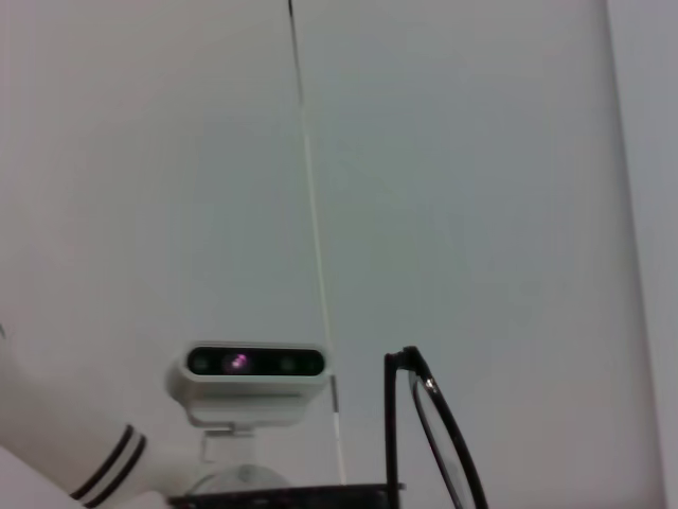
(1) depth from camera for the surface at column 21, row 195
A rough figure will do.
Solution: 0.74 m
(2) depth from camera for the surface at column 292, row 93
A rough figure will do.
Solution: 0.80 m
(3) depth from camera for the surface at column 286, row 53
A rough figure will do.
Solution: 0.79 m
(4) depth from camera for the surface at column 662, row 425
A rough figure will do.
Solution: 0.86 m
(5) depth from camera for the surface at column 304, row 271
A rough figure will do.
Solution: 0.80 m
(6) depth from camera for the surface at column 129, row 300
A rough figure will do.
Solution: 0.76 m
